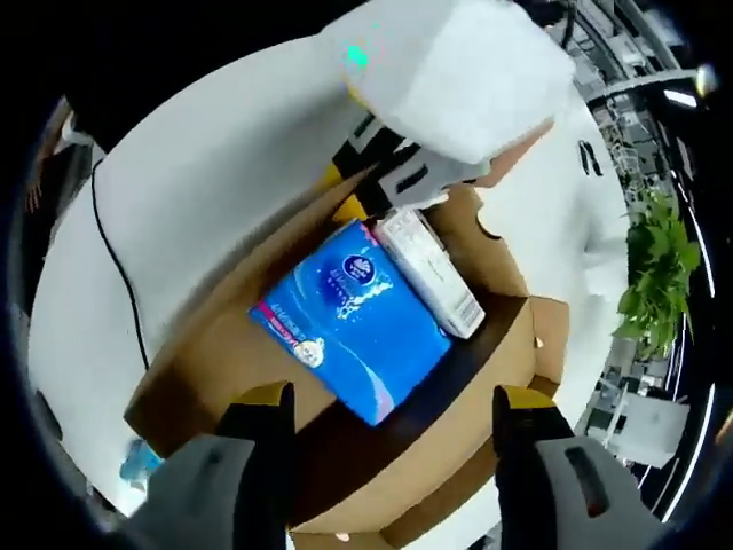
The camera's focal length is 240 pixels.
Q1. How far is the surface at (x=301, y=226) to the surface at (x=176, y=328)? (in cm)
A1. 15.4 centimeters

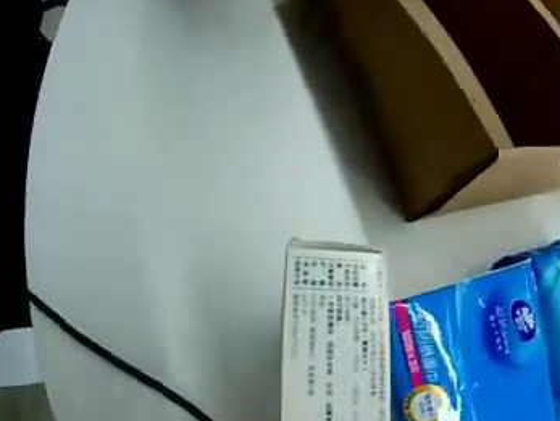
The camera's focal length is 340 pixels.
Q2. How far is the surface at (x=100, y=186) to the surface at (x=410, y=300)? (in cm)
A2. 18.6 centimeters

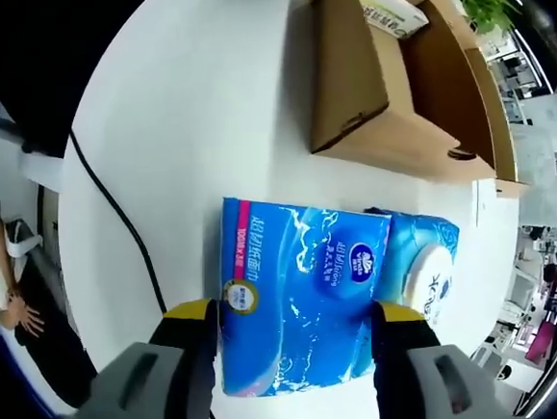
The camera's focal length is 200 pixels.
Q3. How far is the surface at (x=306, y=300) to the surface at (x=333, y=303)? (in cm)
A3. 1.7 centimeters

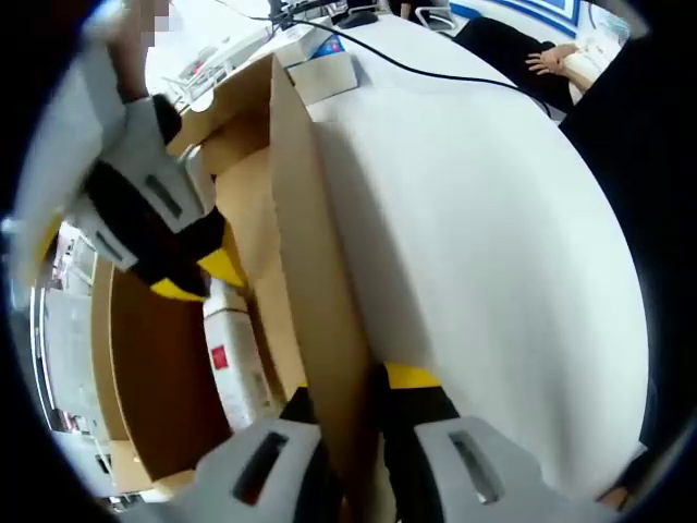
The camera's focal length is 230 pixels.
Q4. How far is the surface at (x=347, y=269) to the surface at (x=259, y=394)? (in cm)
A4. 10.5 centimeters

